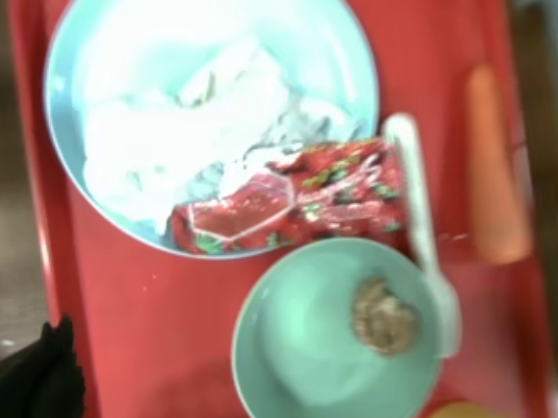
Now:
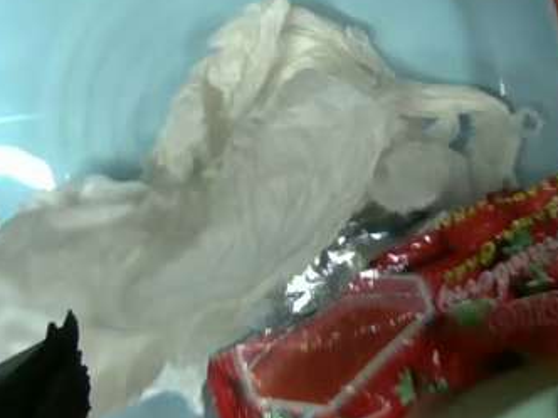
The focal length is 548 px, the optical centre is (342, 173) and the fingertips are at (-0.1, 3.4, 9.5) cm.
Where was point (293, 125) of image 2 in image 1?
[247, 98]
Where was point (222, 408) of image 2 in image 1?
[175, 231]
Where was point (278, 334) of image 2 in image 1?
[212, 202]
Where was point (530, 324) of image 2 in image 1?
[339, 219]
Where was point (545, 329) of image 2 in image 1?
[346, 222]
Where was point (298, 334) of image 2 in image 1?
[222, 204]
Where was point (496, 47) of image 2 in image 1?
[349, 89]
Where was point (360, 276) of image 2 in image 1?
[260, 172]
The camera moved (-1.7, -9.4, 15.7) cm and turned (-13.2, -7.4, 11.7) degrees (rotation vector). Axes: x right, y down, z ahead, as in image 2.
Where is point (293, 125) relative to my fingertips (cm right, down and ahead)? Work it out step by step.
Same point in image 1: (247, 98)
Lens distortion: small
Corrected for the turn = (247, 98) rotated by (13.2, 7.4, -11.7) degrees = (288, -19)
Shift in y = -19 − 125 = -144 px
Pixels from centre = -19 − 173 = -192 px
Depth = (focal length × move down − pixels from centre × move ahead) / shift = (548 × (-9.4) − (-192) × 15.7) / (-144) = (-5151.2 − (-3014.4)) / (-144) = -2136.8 / (-144) = 14.8 cm
Right of the camera = (x − centre x) × depth / focal length = (293 − 342) × 14.8 / 548 = -1.3 cm
Down from the camera = (y − centre y) × depth / focal length = (125 − 173) × 14.8 / 548 = -1.3 cm
Offset = (right, down, depth) − fingertips = (-1.3, -1.3, 14.8) − (-0.1, 3.4, 9.5) = (-1.2, -4.7, 5.3) cm
Between the fingers? no
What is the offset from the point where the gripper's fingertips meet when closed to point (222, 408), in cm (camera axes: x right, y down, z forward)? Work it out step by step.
Same point in image 1: (175, 231)
Lens distortion: small
Corrected for the turn = (175, 231) rotated by (13.2, 7.4, -11.7) degrees = (252, 130)
Shift in y = 130 − 408 = -278 px
Pixels from centre = 130 − 173 = -43 px
Depth = (focal length × move down − pixels from centre × move ahead) / shift = (548 × (-9.4) − (-43) × 15.7) / (-278) = (-5151.2 − (-675.1)) / (-278) = -4476.1 / (-278) = 16.1 cm
Right of the camera = (x − centre x) × depth / focal length = (222 − 342) × 16.1 / 548 = -3.5 cm
Down from the camera = (y − centre y) × depth / focal length = (408 − 173) × 16.1 / 548 = 6.9 cm
Offset = (right, down, depth) − fingertips = (-3.5, 6.9, 16.1) − (-0.1, 3.4, 9.5) = (-3.4, 3.5, 6.6) cm
Between the fingers? no
